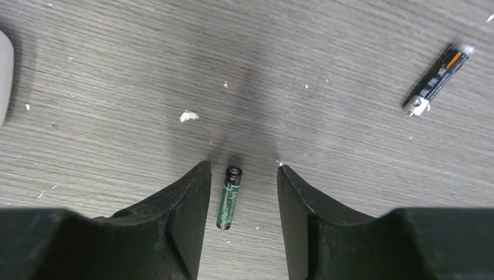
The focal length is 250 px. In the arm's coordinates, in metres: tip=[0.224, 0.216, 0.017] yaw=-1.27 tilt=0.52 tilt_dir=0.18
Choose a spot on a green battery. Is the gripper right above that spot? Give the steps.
Green battery: pixel (233, 171)
Where the gripper would land: (242, 164)
Offset right in the picture: about -0.006 m
Offset up in the picture: about -0.002 m
Picture right, in the arm's axes = (cos(yaw), sin(yaw)) = (cos(-1.27), sin(-1.27)) = (0.296, -0.955)
Picture up, in the arm's axes = (-sin(yaw), cos(yaw)) = (0.955, 0.296)
Move = offset right * picture right + offset up * picture up = -0.006 * (0.296, -0.955) + (-0.002) * (0.955, 0.296) = (-0.004, 0.005) m
New position = tip + move = (0.224, 0.216) + (-0.004, 0.005) = (0.220, 0.221) m
Length of the move = sqrt((-0.004)^2 + 0.005^2) = 0.006 m
Lined up (within 0.02 m)? 0.006 < 0.02, so yes
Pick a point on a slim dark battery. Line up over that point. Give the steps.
Slim dark battery: pixel (460, 52)
Where the gripper would land: (242, 164)
Offset right in the picture: about 0.117 m
Offset up in the picture: about 0.066 m
Picture right, in the arm's axes = (cos(yaw), sin(yaw)) = (cos(-1.27), sin(-1.27)) = (0.296, -0.955)
Picture up, in the arm's axes = (-sin(yaw), cos(yaw)) = (0.955, 0.296)
Move = offset right * picture right + offset up * picture up = 0.117 * (0.296, -0.955) + 0.066 * (0.955, 0.296) = (0.098, -0.092) m
New position = tip + move = (0.224, 0.216) + (0.098, -0.092) = (0.322, 0.124) m
Length of the move = sqrt(0.098^2 + (-0.092)^2) = 0.134 m
Lined up before moving (within 0.02 m)? 0.134 >= 0.02, so no
